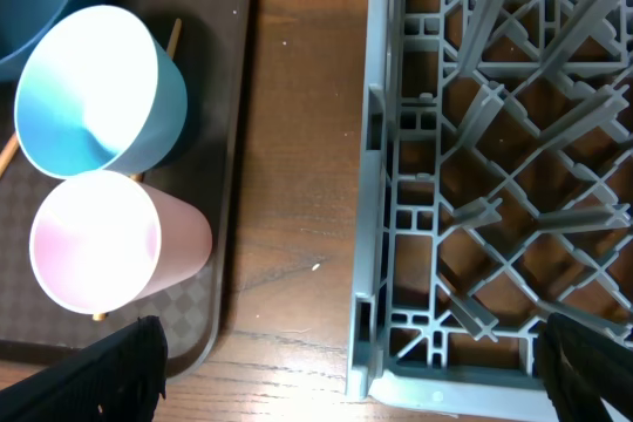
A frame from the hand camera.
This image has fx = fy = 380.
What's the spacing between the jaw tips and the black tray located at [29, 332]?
32.2 centimeters.
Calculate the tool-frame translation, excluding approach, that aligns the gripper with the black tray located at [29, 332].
24.7 centimeters to the left and 13.8 centimeters down.
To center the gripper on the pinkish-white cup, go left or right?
Left.
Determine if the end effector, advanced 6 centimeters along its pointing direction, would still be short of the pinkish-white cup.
Yes.
